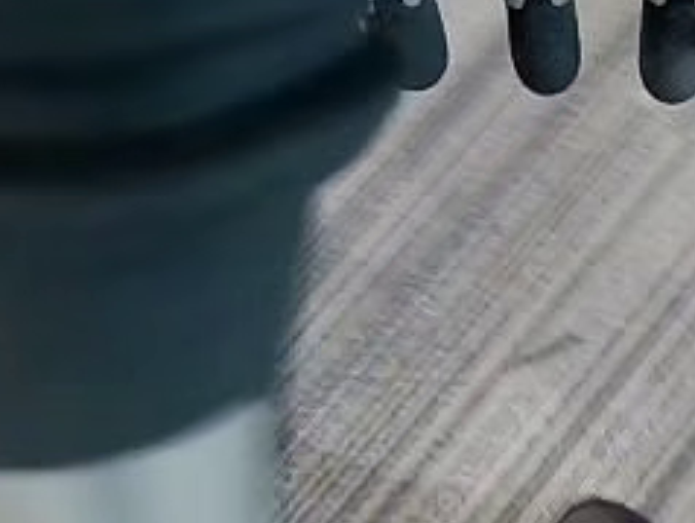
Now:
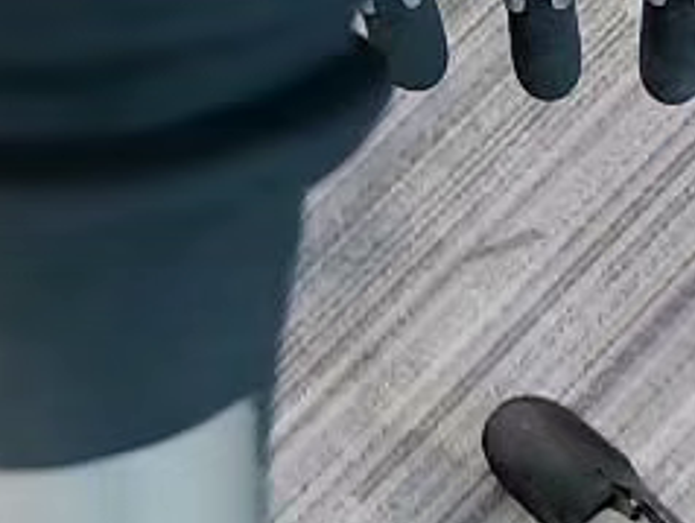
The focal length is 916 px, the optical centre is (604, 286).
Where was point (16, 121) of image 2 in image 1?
on the gripper
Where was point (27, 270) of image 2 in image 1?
on the gripper
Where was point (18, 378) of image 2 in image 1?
on the gripper
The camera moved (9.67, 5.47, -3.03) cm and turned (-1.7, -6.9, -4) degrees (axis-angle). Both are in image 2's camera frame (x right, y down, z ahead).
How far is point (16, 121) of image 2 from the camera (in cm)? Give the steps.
In image 1: it moves with the camera, so can't triangulate
Estimated depth: about 4.6 cm
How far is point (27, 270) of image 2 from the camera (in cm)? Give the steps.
In image 1: it moves with the camera, so can't triangulate
Estimated depth: about 4.8 cm
